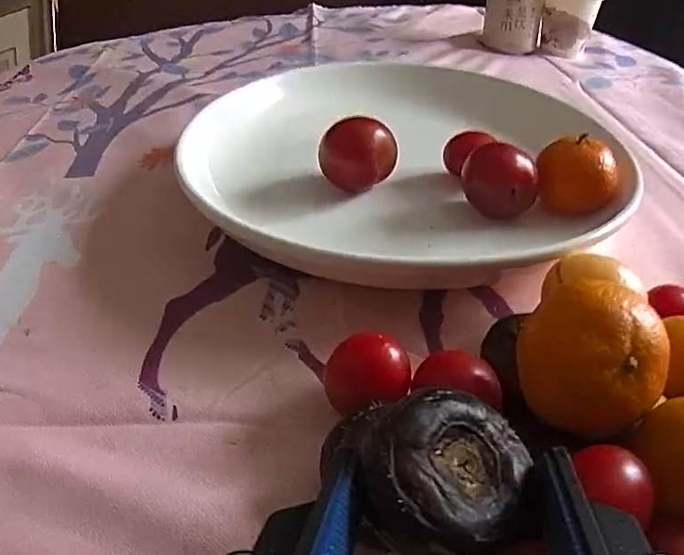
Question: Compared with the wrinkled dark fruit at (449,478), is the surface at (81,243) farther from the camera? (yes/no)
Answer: Yes

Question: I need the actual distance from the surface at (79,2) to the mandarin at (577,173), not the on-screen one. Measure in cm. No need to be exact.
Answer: About 126 cm

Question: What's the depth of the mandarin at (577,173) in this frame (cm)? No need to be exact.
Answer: About 26 cm

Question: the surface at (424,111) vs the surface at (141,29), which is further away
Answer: The surface at (141,29)

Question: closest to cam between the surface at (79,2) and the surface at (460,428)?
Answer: The surface at (460,428)

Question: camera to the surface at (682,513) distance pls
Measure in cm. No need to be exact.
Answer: About 12 cm

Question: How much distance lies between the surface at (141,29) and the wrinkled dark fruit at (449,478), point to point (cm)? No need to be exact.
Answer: About 132 cm

